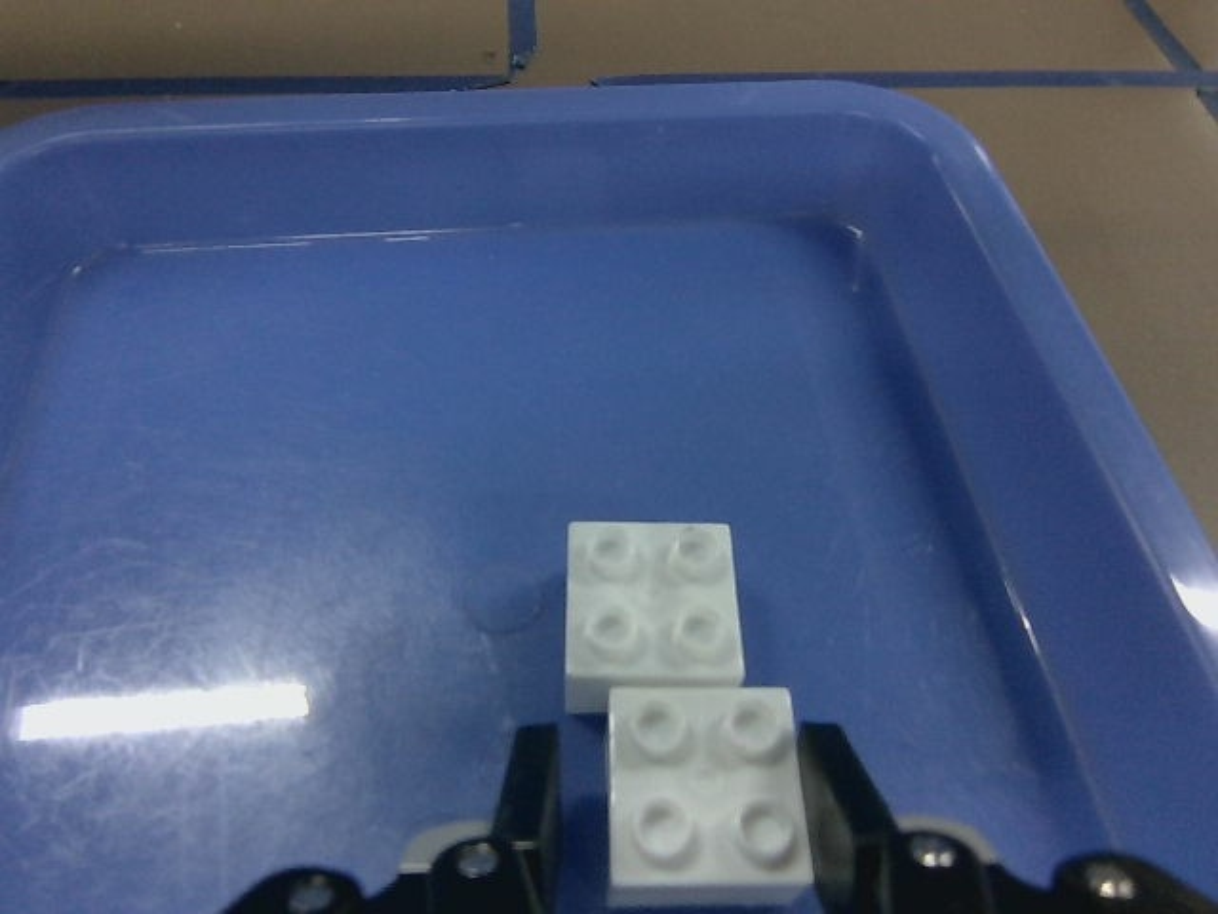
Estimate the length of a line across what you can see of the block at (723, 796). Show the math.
Actual size ≈ 3.1 cm
Opposite edges: (609, 796), (802, 796)
Size in pixels = 802 − 609 = 193 px
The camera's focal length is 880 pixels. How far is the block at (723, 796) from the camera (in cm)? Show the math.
Depth = focal length × actual size ÷ size in pixels = 880 × 3.1 ÷ 193 = 14.1 cm
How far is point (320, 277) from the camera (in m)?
0.231
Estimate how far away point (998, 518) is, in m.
0.196
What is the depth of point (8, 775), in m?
0.157
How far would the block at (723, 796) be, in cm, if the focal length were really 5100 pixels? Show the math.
Depth = focal length × actual size ÷ size in pixels = 5100 × 3.1 ÷ 193 = 81.9 cm
